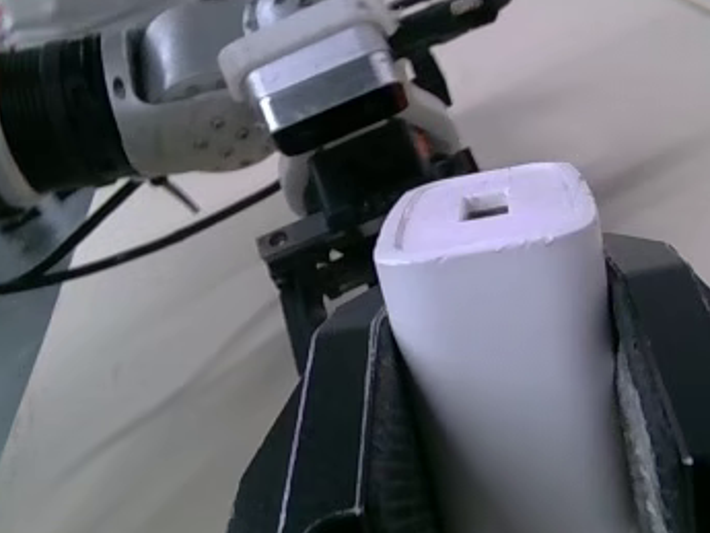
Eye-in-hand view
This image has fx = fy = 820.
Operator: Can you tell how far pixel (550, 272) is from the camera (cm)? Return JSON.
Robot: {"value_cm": 7.3}
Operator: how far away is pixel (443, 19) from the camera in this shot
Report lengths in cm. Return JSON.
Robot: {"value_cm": 23.9}
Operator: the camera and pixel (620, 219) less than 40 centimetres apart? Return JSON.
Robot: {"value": true}
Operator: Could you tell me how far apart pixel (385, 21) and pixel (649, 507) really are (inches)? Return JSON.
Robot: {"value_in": 7.1}
